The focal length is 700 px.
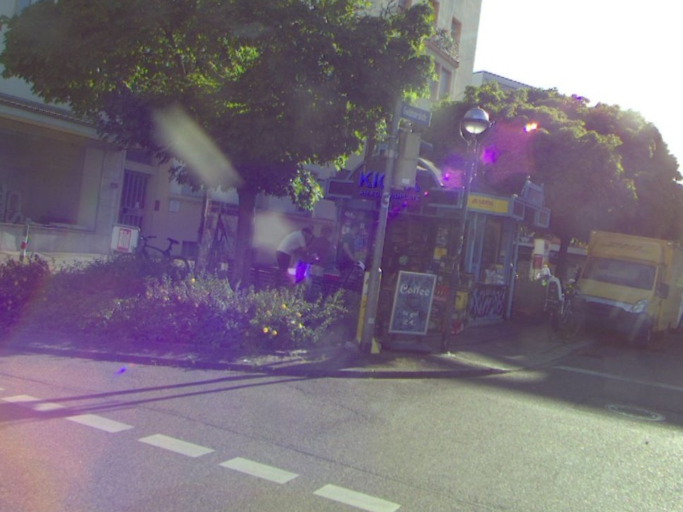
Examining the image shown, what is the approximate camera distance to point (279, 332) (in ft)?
29.8

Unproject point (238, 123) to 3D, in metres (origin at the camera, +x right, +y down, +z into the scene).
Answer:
(-1.30, -1.63, 8.96)

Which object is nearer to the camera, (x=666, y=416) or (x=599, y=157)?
(x=666, y=416)

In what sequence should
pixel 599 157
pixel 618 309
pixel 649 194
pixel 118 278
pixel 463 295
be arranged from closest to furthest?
pixel 118 278 → pixel 463 295 → pixel 618 309 → pixel 599 157 → pixel 649 194

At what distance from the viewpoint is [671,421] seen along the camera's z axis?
330 inches

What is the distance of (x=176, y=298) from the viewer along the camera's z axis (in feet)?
30.0

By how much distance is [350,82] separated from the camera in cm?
910

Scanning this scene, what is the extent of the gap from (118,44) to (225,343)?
4.27 metres

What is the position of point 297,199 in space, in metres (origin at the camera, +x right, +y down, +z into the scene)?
(-0.63, -0.80, 10.20)

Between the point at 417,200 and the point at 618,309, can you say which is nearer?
the point at 417,200

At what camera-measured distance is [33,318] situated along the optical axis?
27.7ft

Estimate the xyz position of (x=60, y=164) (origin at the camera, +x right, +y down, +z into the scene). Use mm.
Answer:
(-8171, -2558, 20507)

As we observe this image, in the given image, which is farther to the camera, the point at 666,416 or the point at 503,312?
the point at 503,312

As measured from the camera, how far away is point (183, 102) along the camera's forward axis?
31.7ft

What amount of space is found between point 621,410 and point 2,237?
1382 cm

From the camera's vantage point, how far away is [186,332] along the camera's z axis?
28.2 ft

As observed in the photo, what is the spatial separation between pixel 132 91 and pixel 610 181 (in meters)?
14.3

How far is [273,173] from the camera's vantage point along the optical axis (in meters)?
9.51

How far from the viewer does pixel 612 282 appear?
58.1 ft

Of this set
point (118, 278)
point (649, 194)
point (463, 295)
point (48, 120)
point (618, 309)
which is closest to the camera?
point (118, 278)

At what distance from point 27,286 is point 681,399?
29.7ft

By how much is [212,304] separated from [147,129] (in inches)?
102

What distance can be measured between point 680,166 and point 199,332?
82.2 feet
